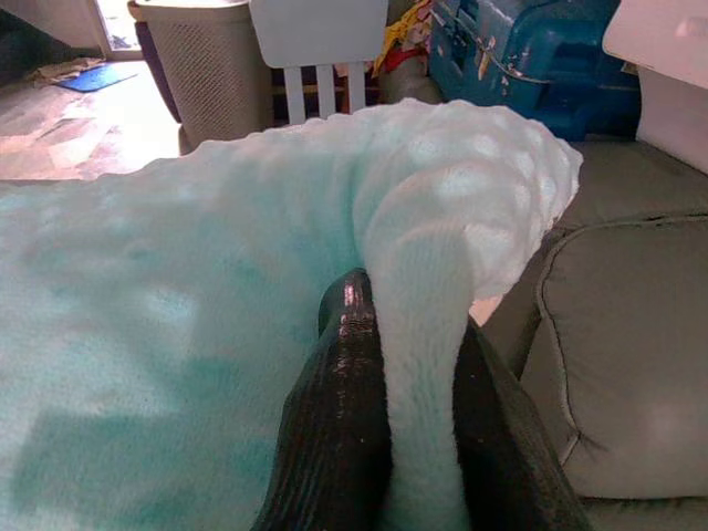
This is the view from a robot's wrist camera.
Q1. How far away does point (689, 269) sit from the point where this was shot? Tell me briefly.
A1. Point (689, 269) is at a depth of 41.6 centimetres.

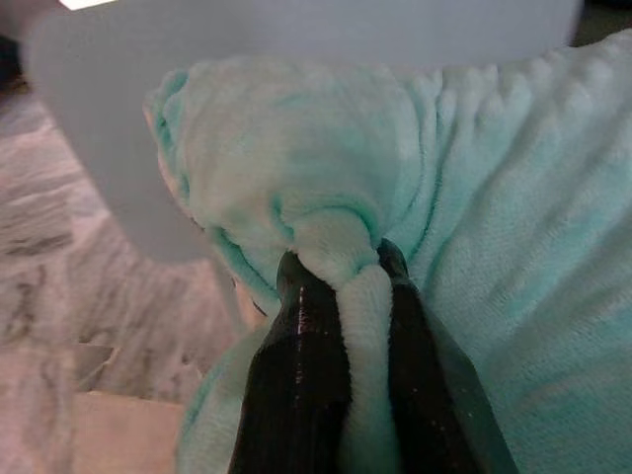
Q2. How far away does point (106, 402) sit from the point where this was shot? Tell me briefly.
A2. Point (106, 402) is at a depth of 77.7 centimetres.

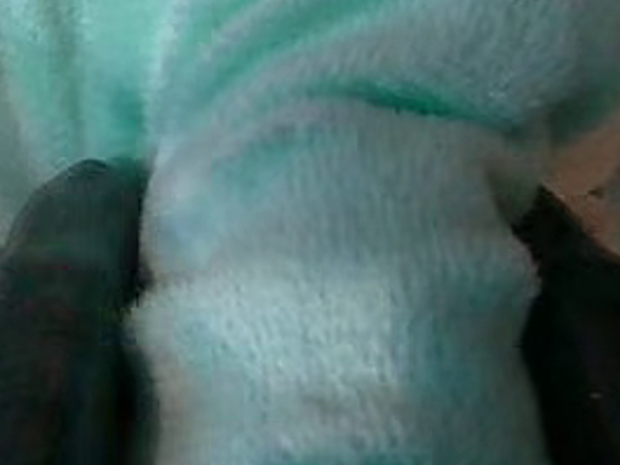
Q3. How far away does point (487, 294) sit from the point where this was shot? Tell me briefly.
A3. Point (487, 294) is at a depth of 6.3 centimetres.

